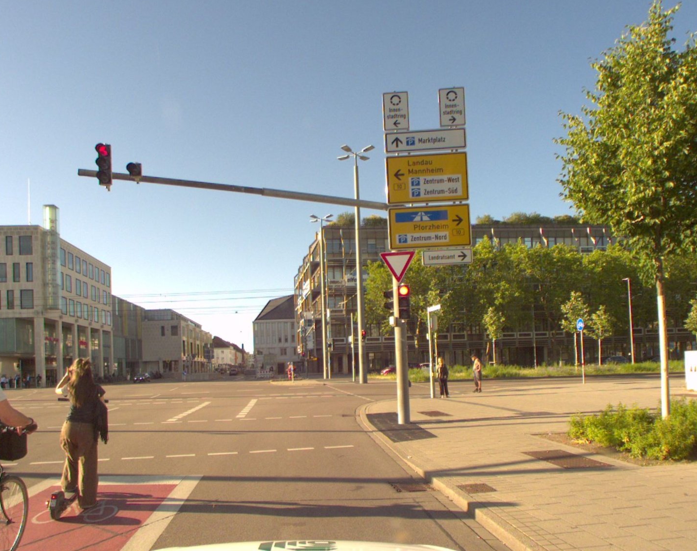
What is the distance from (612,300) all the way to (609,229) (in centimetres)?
6089

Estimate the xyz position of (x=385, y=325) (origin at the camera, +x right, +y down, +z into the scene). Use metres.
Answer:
(4.97, 7.26, 68.53)

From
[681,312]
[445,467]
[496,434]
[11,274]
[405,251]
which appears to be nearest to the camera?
[445,467]

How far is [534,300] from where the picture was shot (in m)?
61.5

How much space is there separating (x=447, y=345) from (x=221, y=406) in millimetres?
56479

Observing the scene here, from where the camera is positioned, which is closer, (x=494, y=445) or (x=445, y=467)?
(x=445, y=467)

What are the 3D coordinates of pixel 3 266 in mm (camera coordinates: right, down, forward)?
(-44951, -1438, 57588)

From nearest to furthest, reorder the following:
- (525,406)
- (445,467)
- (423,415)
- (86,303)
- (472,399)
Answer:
(445,467), (423,415), (525,406), (472,399), (86,303)

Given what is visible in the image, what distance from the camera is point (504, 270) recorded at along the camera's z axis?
61746 mm

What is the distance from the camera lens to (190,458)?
6.99 metres

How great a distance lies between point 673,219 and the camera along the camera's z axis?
8.18m

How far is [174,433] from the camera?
9630mm

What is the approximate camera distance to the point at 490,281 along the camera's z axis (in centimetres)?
6087

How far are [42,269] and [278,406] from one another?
58.2m

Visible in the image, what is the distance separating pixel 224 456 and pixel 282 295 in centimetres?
3044

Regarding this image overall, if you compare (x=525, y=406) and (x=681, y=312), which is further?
(x=681, y=312)

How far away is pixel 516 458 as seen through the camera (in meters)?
6.84

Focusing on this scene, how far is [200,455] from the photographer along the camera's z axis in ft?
23.6

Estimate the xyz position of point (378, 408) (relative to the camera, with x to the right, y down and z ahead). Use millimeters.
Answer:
(896, 4083, 14403)

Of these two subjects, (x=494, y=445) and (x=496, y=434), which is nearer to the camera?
(x=494, y=445)

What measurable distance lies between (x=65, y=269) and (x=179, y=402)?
59.3m

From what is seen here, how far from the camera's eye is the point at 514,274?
61908 mm

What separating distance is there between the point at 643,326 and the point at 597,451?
259 ft
